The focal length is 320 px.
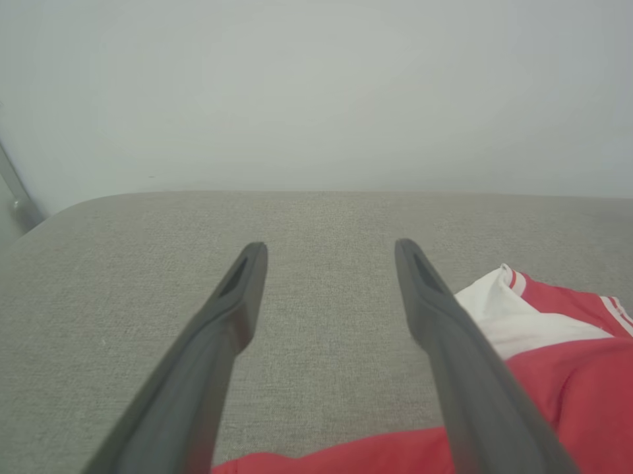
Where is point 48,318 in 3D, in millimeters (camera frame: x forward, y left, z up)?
(280, 219, -67)

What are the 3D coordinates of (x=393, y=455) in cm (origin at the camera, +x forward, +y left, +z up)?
(16.8, -4.0, -11.5)

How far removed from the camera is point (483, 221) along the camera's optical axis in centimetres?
37.9

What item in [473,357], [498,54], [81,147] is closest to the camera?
[473,357]

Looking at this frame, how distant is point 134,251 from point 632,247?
1.794ft

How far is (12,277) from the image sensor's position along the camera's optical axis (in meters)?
0.331

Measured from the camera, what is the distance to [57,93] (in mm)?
576

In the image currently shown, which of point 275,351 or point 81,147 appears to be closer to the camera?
point 275,351

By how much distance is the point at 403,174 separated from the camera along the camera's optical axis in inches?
24.68

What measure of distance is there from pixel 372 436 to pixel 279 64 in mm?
536

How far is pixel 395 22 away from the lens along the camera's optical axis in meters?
0.487

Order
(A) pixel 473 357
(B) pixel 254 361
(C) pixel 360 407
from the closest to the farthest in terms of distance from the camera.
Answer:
(A) pixel 473 357 → (C) pixel 360 407 → (B) pixel 254 361

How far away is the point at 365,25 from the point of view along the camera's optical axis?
19.36 inches

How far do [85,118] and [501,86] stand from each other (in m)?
0.742

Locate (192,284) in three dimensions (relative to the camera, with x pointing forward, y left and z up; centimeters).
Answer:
(30.3, 11.1, -4.3)

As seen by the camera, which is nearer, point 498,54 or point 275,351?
point 275,351

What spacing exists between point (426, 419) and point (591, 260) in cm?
26.2

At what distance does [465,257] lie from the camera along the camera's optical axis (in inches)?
12.59

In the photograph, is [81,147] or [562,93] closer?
[562,93]

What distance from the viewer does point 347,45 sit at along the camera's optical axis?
50.9 cm

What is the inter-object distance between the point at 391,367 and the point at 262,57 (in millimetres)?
508

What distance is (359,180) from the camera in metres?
0.639

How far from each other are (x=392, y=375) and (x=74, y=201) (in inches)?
29.71
